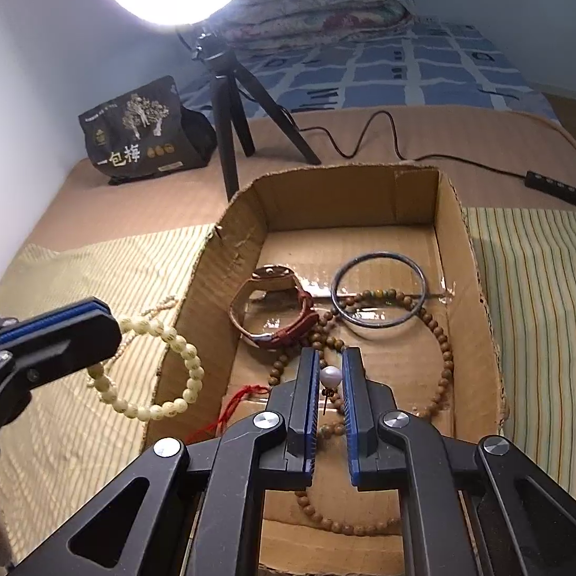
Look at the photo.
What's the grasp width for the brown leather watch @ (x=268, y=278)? ~5.9cm.
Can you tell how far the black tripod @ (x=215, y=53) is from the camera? ~25.7cm.
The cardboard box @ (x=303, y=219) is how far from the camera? ~28.9cm.
